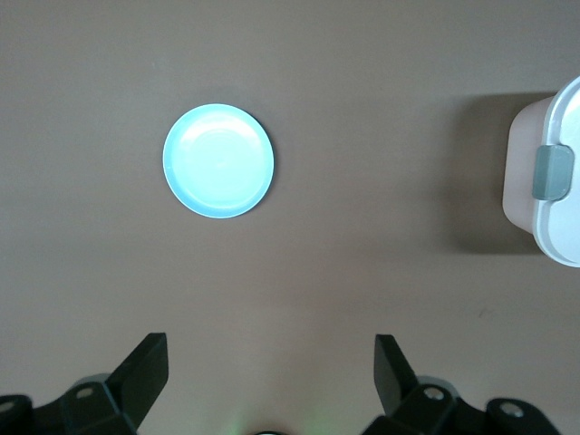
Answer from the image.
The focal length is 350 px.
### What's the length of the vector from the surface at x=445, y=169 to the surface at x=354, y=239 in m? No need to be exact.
~0.19 meters

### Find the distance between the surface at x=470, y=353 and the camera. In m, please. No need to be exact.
~0.63 meters

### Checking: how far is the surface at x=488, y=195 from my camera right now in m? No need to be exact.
~0.57 meters

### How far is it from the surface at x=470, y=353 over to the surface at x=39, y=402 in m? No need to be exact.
~0.86 meters

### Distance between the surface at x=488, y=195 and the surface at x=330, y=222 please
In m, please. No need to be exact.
~0.26 meters

